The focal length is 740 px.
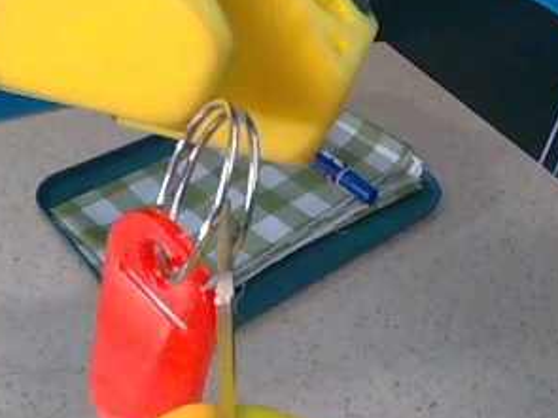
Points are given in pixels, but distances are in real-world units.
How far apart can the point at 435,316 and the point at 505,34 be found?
31.4cm

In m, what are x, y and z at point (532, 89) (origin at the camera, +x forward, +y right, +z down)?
(0.721, 0.240, -0.114)

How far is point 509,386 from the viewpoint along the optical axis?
1.741ft

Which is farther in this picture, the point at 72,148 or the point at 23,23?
the point at 72,148

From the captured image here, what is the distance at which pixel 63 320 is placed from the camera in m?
0.53

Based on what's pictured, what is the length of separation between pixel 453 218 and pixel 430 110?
169mm

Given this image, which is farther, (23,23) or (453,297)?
(453,297)

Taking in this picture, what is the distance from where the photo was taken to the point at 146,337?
102 mm

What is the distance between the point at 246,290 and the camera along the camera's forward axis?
56.5cm

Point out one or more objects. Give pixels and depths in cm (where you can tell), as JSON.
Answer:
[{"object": "teal tray", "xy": [398, 216], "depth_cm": 64.4}, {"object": "key", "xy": [227, 314]}, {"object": "keyring", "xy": [214, 163]}]

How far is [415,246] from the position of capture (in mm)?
629

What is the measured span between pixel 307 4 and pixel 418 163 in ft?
1.88

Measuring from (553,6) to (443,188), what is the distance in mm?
190

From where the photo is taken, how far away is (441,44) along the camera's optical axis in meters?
0.81

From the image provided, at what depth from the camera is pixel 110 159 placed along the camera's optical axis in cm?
65.1

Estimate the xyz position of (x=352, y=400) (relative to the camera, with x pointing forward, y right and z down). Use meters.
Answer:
(0.510, 0.049, 0.128)

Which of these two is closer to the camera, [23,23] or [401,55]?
[23,23]

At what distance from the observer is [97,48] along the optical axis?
0.10 metres
